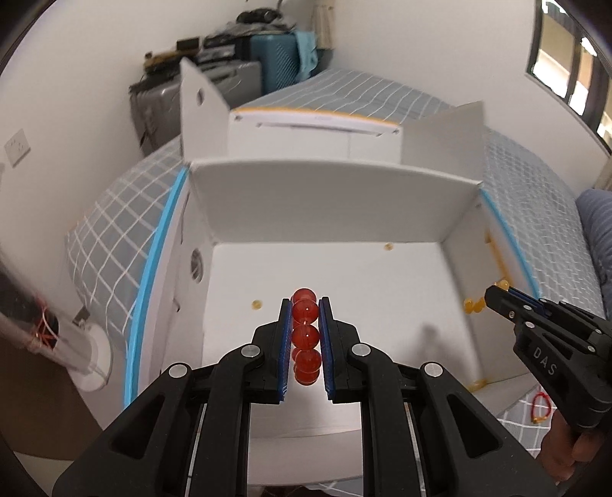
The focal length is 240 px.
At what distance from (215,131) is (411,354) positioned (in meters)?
0.377

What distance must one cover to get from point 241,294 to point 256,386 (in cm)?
19.4

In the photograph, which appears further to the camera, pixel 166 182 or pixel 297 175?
pixel 166 182

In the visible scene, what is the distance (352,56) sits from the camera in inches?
34.97

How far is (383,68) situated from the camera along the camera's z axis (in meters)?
0.859

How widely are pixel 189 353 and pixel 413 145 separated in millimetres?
473

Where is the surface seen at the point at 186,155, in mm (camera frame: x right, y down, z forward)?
(-110, -89, 186)

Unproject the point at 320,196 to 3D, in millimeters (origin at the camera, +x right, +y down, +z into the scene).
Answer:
(16, -56, 233)

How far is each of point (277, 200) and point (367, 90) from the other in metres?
0.898

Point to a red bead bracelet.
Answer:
(305,337)

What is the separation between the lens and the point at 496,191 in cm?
48.8

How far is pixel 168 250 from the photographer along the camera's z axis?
15.0cm

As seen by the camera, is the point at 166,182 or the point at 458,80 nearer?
the point at 166,182

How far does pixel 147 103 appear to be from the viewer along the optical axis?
46.8 centimetres

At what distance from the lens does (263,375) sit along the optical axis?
2.61 inches

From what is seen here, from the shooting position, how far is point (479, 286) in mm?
233

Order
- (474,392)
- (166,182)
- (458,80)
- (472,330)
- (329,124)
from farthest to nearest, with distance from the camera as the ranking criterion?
(458,80) > (329,124) > (166,182) > (472,330) > (474,392)

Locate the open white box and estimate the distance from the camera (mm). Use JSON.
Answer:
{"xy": [325, 199], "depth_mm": 238}

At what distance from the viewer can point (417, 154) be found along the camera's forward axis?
37.2 centimetres
